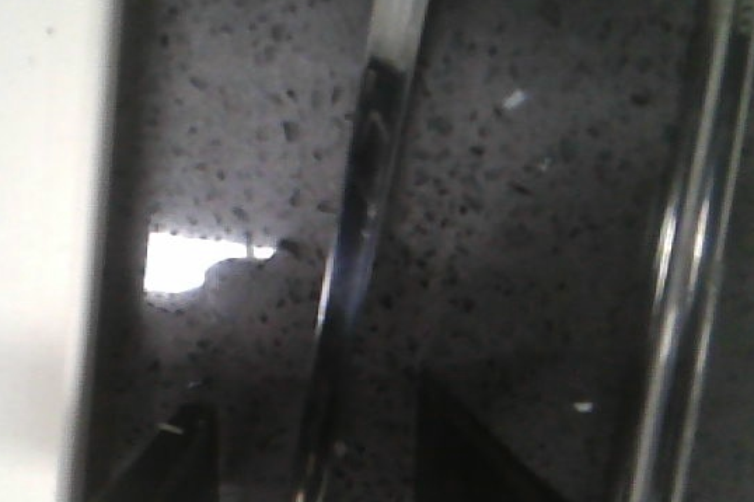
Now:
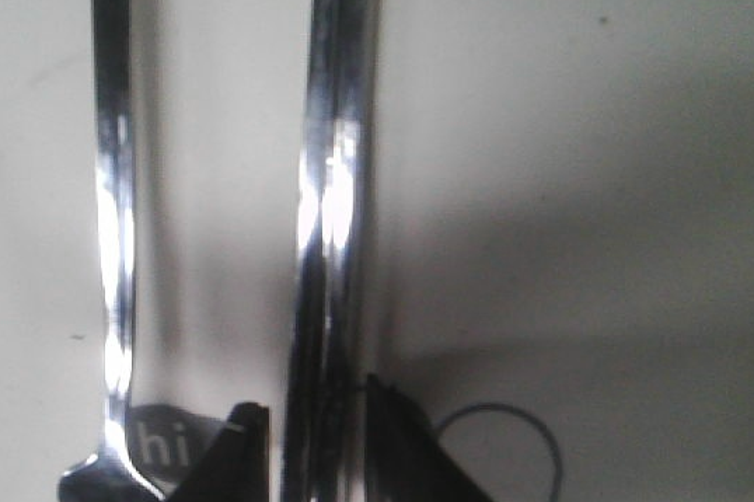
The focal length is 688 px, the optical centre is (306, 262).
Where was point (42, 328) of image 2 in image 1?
out of view
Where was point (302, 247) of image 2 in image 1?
out of view
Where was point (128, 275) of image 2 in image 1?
out of view
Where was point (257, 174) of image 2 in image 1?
out of view
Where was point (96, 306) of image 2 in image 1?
out of view
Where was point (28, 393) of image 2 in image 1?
out of view
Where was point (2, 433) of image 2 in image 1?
out of view
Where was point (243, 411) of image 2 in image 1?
on the gripper
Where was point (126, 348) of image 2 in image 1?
out of view
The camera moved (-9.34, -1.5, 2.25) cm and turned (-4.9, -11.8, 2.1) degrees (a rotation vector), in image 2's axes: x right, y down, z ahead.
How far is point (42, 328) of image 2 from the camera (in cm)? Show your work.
In image 1: out of view, so can't triangulate
Depth by eye ≈ 14.4 cm
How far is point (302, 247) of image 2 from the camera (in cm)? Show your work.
In image 1: out of view, so can't triangulate
Depth by eye ≈ 12.3 cm
